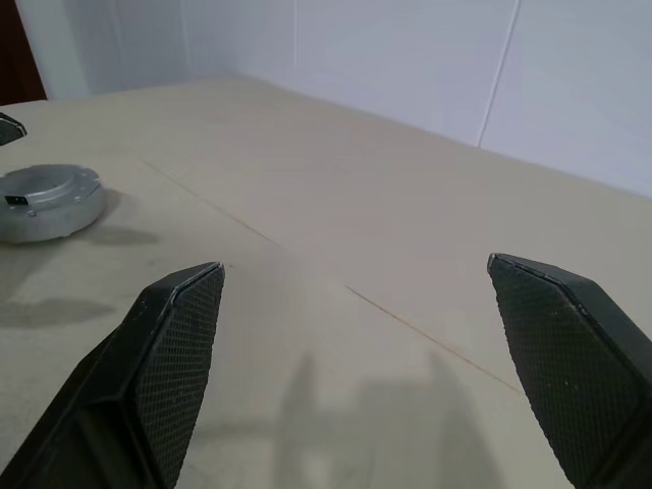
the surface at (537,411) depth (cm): 8.1
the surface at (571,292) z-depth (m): 0.073
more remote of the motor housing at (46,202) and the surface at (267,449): motor housing at (46,202)
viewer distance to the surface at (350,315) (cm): 28.5
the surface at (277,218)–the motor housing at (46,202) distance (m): 0.191
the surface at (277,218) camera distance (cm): 38.9
